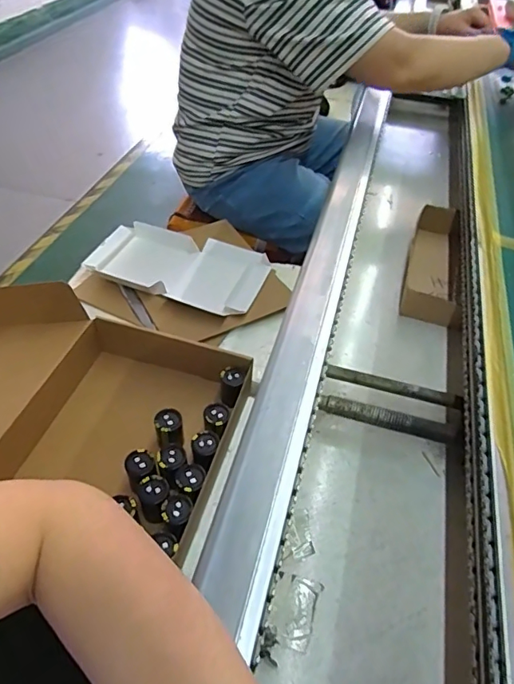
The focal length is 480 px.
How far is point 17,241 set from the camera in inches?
79.81

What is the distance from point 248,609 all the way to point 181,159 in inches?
37.40

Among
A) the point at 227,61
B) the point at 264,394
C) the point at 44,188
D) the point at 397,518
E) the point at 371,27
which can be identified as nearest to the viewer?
the point at 264,394

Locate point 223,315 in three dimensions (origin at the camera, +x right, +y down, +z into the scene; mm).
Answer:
(-55, -43, 783)

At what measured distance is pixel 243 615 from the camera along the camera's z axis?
0.29 metres

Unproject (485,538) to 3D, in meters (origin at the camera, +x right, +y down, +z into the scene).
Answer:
(0.166, 0.143, 0.351)

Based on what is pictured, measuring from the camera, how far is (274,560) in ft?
1.06

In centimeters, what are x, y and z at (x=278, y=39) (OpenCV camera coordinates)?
(3.6, -51.6, 82.4)

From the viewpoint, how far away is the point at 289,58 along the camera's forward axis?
0.84 meters

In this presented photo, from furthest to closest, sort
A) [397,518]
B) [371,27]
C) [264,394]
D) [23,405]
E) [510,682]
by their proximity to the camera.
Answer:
[371,27] > [23,405] > [397,518] > [264,394] > [510,682]

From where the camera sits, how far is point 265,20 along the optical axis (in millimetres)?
816

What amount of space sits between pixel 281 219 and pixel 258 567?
78.3 centimetres

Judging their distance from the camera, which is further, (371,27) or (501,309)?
(371,27)

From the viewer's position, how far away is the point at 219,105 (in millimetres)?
951

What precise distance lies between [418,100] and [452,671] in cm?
118.9

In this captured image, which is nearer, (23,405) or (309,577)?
(309,577)

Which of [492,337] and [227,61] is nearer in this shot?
[492,337]

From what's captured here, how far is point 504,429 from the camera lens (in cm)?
39.7

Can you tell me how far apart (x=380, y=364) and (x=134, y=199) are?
192.3cm

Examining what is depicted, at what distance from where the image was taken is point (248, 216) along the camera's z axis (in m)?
1.02

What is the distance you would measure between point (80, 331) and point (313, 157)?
0.76m

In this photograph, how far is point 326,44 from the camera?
804 mm

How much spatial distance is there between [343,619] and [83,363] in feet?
1.61
